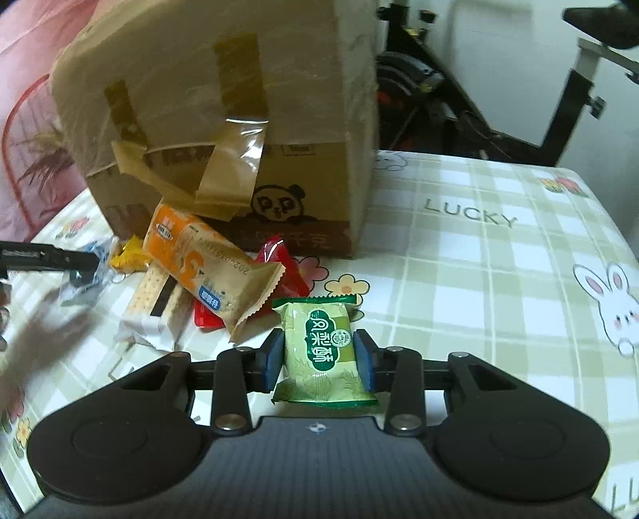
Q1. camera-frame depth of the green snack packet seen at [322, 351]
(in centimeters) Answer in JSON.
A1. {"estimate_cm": 12.6}

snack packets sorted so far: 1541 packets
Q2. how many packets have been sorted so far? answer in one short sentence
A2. 1541 packets have been sorted so far.

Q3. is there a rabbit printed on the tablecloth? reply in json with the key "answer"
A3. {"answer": "yes"}

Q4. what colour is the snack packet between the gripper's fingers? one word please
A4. green

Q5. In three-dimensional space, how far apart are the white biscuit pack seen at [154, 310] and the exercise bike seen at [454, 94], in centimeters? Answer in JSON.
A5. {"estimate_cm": 88.4}

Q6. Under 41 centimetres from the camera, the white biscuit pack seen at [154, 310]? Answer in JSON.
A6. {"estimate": true}

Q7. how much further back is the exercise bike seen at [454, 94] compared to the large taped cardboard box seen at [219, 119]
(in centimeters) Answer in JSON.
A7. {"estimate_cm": 52.6}

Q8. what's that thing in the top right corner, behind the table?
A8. an exercise bike

